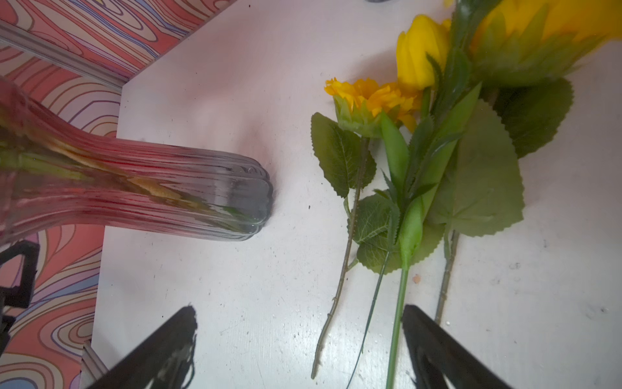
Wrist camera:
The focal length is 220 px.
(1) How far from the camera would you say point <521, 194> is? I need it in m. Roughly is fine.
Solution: 0.14 m
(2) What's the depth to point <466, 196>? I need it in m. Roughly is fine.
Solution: 0.15 m
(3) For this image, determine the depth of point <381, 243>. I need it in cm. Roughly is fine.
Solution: 18 cm
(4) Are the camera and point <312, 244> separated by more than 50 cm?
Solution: No
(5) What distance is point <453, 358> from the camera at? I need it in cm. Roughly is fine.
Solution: 6 cm
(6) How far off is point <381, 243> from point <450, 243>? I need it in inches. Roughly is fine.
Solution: 2 in
